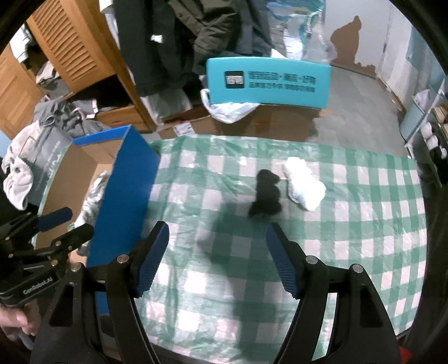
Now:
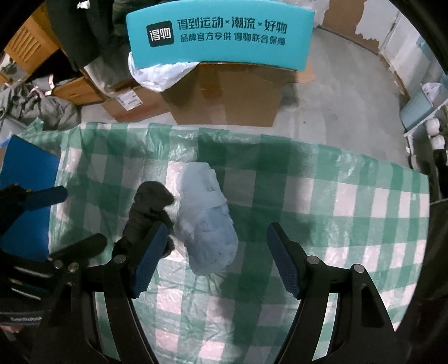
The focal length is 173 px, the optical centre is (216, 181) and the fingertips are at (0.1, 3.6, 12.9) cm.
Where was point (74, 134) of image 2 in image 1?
[186, 141]
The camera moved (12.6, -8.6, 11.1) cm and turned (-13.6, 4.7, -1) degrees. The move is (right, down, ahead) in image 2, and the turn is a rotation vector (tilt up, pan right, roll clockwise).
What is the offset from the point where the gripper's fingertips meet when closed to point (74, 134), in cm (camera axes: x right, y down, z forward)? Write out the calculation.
Same point in image 1: (186, 141)
Lens distortion: too large to triangulate
Depth by eye: about 18.7 cm
Right of the camera: about -21.4 cm
Down from the camera: about -7.0 cm
Offset = (right, down, depth) - fingertips = (-21.4, -7.0, 18.7) - (0.1, 3.6, 12.9) = (-21.5, -10.6, 5.8) cm
Would closing now pinch that exact spot? no
